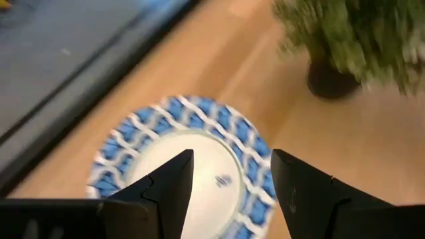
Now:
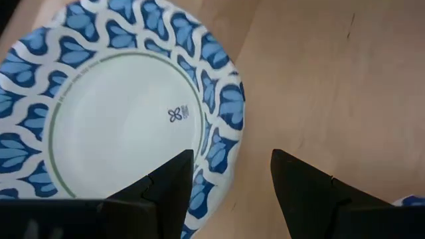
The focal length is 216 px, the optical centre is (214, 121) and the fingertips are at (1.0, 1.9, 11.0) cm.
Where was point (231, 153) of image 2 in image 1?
[269, 214]
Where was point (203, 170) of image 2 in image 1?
[246, 224]
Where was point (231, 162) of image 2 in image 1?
[268, 221]
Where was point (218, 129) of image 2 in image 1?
[261, 197]
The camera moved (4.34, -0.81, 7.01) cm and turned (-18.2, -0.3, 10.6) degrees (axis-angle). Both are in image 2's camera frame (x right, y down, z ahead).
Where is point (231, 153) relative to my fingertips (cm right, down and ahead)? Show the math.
Match in image 1: (269, 214)
Lens distortion: small
With the camera's turn undone = (269, 214) rotated by (18.2, 0.3, -10.6) degrees = (275, 130)
Disparity in x = 275 - 231 = 44 px
Pixels from centre = 275 - 214 = 61 px
Depth = (focal length * move right - pixels from centre * move ahead) / disparity = (216 * 4.34 - 61 * 7.01) / 44 = (937.44 - 427.61) / 44 = 509.83 / 44 = 11.6 cm
Right of the camera = (x - centre x) * depth / focal length = (231 - 214) * 11.6 / 216 = 0.9 cm
Down from the camera = (y - centre y) * depth / focal length = (153 - 121) * 11.6 / 216 = 1.7 cm
From the fingertips = (right, down, depth) - fingertips = (0.9, 1.7, 11.6) - (1.0, 1.9, 11.0) = (-0.1, -0.2, 0.6) cm
If I closed now, would that point be between the fingertips? maybe
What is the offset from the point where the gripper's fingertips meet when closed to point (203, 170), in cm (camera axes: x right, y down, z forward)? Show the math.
Match in image 1: (246, 224)
Lens distortion: small
With the camera's turn undone = (246, 224) rotated by (18.2, 0.3, -10.6) degrees = (255, 142)
Disparity in x = 255 - 203 = 52 px
Pixels from centre = 255 - 214 = 41 px
Depth = (focal length * move right - pixels from centre * move ahead) / disparity = (216 * 4.34 - 41 * 7.01) / 52 = (937.44 - 287.41) / 52 = 650.03 / 52 = 12.5 cm
Right of the camera = (x - centre x) * depth / focal length = (203 - 214) * 12.5 / 216 = -0.6 cm
Down from the camera = (y - centre y) * depth / focal length = (170 - 121) * 12.5 / 216 = 2.8 cm
From the fingertips = (right, down, depth) - fingertips = (-0.6, 2.8, 12.5) - (1.0, 1.9, 11.0) = (-1.6, 0.9, 1.5) cm
If I closed now, would that point be between the fingertips? maybe
